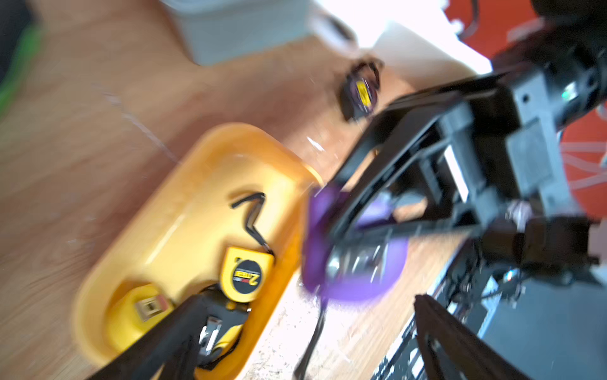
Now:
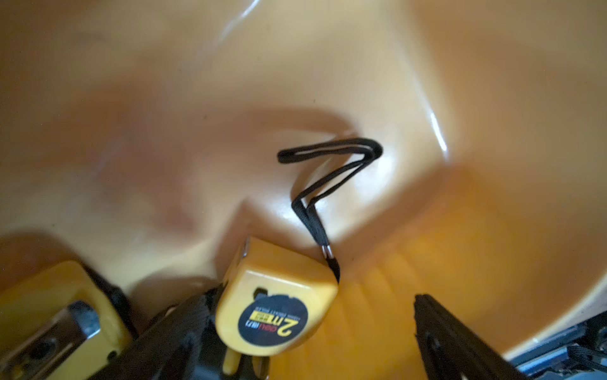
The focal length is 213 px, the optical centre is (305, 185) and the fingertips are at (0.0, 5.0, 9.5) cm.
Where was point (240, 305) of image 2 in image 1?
[230, 268]
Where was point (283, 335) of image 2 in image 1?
[252, 284]
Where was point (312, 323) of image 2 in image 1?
[264, 278]
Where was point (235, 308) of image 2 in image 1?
[228, 271]
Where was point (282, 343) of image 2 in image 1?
[252, 294]
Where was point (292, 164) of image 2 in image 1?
[238, 210]
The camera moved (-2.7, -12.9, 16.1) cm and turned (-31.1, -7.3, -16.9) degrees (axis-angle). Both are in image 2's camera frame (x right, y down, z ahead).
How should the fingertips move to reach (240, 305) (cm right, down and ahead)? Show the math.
In image 1: (230, 268)
Lens distortion: small
With the camera's turn undone = (230, 268) rotated by (31.1, 7.3, 16.9) degrees = (259, 129)
Parallax in y = 129 - 305 = -176 px
Pixels from centre = 129 - 185 = -56 px
Depth = (focal length * move down - pixels from centre * move ahead) / parallax = (213 * (-12.9) - (-56) * 16.1) / (-176) = (-2747.7 - (-901.6)) / (-176) = -1846.1 / (-176) = 10.5 cm
Right of the camera ~ -3.2 cm
Down from the camera ~ 5.5 cm
From the fingertips = (right, down, depth) - fingertips = (-3.2, 5.5, 10.5) - (0.0, 5.0, 9.5) = (-3.2, 0.5, 1.0) cm
Between the fingers? maybe
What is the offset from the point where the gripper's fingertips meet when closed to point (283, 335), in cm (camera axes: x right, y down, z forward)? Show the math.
In image 1: (252, 284)
Lens distortion: small
With the camera's turn undone = (252, 284) rotated by (31.1, 7.3, 16.9) degrees = (276, 149)
Parallax in y = 149 - 335 = -186 px
Pixels from centre = 149 - 185 = -36 px
Depth = (focal length * move down - pixels from centre * move ahead) / parallax = (213 * (-12.9) - (-36) * 16.1) / (-186) = (-2747.7 - (-579.6)) / (-186) = -2168.1 / (-186) = 11.7 cm
Right of the camera ~ -1.2 cm
Down from the camera ~ 7.7 cm
From the fingertips = (right, down, depth) - fingertips = (-1.2, 7.7, 11.7) - (0.0, 5.0, 9.5) = (-1.2, 2.7, 2.2) cm
Between the fingers? no
